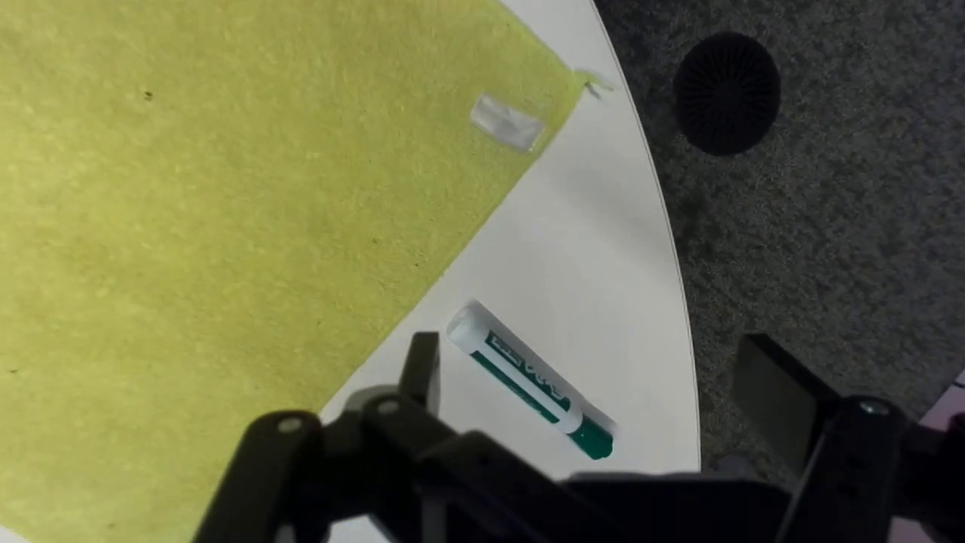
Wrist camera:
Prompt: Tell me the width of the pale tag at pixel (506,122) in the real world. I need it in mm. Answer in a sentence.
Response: The real-world width of the pale tag at pixel (506,122) is close to 19mm.

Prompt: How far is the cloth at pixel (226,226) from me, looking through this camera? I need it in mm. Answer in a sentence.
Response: In this image, the depth of the cloth at pixel (226,226) is roughly 281mm.

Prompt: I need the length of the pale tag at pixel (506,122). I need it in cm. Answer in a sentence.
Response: Physically, the pale tag at pixel (506,122) is about 3.7cm in length.

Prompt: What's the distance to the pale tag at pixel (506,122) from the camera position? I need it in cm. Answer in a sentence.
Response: From where the picture was taken, the pale tag at pixel (506,122) is about 28.7cm away.

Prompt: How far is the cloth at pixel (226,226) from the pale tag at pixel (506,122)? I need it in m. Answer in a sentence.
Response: As the crow flies, the cloth at pixel (226,226) to the pale tag at pixel (506,122) is 0.152m.

